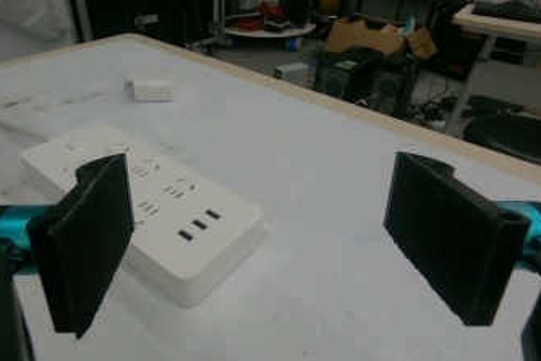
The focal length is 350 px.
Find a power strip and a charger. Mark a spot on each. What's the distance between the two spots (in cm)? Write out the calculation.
Power strip: at (196, 235), depth ≈ 24.3 cm
Charger: at (151, 84), depth ≈ 45.7 cm
Offset across the image ≈ 18.8 cm
Depth offset = 45.7 - 24.3 = 21.4 cm
Straight-line distance = √(offset across the image² + depth offset²) = √(18.8² + 21.4²) = 28.5 cm
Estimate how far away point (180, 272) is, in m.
0.218
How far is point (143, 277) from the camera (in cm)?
24.9
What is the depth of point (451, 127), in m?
1.596
